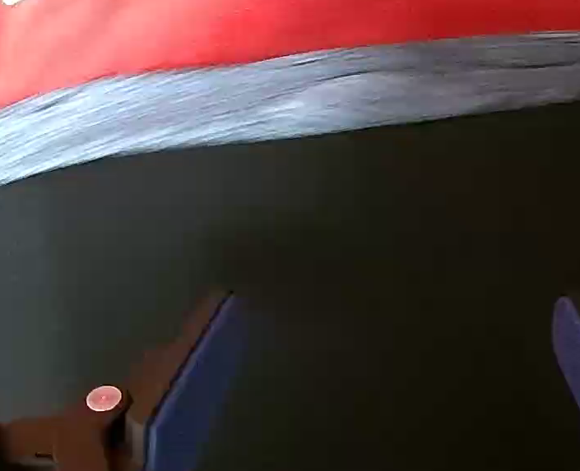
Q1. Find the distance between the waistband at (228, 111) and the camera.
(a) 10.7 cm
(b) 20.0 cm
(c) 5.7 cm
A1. (b)

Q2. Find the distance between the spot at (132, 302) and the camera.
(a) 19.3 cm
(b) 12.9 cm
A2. (a)

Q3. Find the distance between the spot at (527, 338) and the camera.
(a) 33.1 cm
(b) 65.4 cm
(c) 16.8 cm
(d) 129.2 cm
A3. (c)

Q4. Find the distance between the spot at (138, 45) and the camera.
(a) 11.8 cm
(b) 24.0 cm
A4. (b)

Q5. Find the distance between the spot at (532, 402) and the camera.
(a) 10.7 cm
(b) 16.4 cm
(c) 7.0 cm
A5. (b)

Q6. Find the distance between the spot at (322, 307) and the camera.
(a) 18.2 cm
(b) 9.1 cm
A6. (a)

